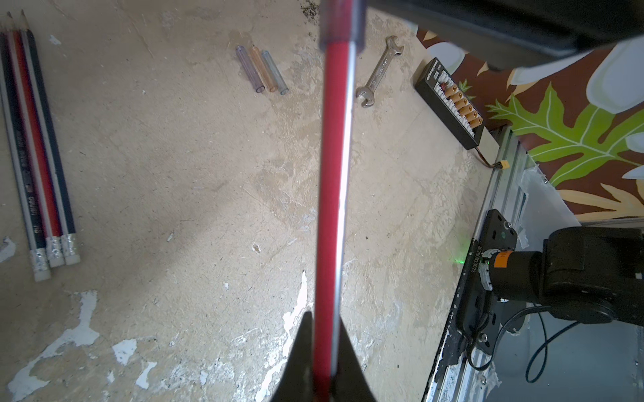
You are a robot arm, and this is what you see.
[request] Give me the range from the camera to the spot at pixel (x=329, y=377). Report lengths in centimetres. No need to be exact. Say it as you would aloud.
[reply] Six centimetres.
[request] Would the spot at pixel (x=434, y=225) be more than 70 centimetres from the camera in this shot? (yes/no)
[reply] No.
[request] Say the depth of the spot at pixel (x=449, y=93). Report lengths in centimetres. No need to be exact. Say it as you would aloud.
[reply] Thirty-seven centimetres.
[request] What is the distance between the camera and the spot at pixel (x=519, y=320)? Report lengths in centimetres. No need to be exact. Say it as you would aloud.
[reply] Thirty-six centimetres.
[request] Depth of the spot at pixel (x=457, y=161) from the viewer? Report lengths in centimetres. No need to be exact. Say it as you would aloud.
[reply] Thirty-eight centimetres.
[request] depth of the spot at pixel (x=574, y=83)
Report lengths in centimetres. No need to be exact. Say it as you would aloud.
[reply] Thirty-seven centimetres.
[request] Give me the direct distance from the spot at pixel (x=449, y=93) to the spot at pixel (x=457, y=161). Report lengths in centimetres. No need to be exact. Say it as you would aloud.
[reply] Ten centimetres.
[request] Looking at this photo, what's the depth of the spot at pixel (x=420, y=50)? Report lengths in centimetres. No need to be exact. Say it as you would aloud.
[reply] Thirty-nine centimetres.
